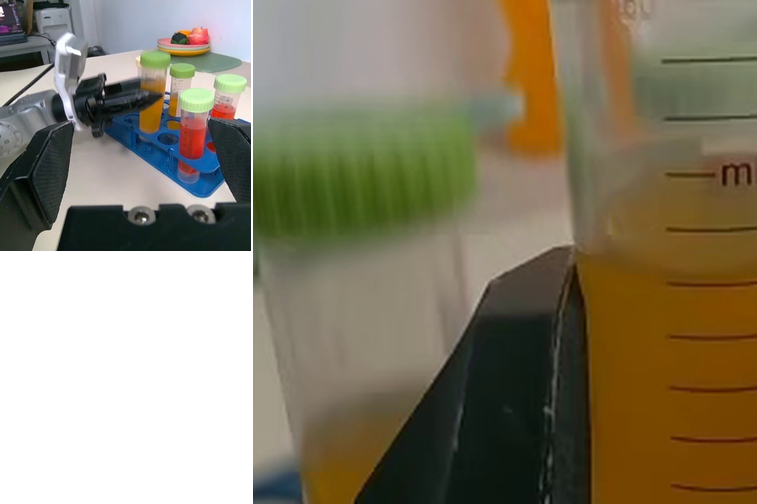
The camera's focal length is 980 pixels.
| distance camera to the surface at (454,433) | 70 mm |
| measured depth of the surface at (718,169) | 80 mm |
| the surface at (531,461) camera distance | 66 mm |
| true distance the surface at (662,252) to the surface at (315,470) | 98 mm |
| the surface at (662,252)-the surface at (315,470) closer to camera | the surface at (662,252) |
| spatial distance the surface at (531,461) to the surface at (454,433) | 7 mm |
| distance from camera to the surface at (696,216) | 81 mm |
